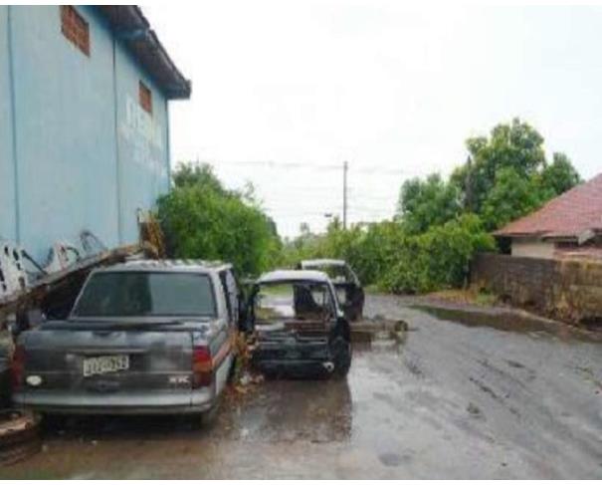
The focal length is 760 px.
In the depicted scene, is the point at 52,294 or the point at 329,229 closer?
the point at 52,294

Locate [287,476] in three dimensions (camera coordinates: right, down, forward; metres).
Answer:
(-0.12, 1.95, 6.30)

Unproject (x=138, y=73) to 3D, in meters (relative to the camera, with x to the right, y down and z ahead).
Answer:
(-3.83, -4.00, 17.86)

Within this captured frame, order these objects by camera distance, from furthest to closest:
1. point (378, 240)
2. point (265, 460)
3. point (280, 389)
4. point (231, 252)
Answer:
point (378, 240)
point (231, 252)
point (280, 389)
point (265, 460)

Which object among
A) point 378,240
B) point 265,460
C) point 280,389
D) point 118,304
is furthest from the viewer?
point 378,240

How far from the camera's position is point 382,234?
3441cm

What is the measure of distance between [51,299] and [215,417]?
3125 mm

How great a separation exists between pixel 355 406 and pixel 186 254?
9269 millimetres

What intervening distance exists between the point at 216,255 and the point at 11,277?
8.54 metres

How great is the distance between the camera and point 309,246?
42.0 meters

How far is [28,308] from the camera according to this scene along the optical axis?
8.98 metres

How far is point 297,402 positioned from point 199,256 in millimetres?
8511

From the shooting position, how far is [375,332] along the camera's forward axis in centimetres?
1644

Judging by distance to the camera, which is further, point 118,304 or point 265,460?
point 118,304

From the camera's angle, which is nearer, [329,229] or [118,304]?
[118,304]

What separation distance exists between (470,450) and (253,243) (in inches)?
451

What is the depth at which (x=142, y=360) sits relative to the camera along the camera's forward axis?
7203 mm

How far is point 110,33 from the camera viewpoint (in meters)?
15.2

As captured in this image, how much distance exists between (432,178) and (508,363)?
26.2 meters

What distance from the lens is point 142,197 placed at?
1775 cm

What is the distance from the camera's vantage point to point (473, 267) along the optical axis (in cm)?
3128

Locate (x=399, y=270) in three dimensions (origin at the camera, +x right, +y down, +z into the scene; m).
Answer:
(4.20, 1.19, 32.19)

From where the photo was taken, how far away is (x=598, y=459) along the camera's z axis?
702cm
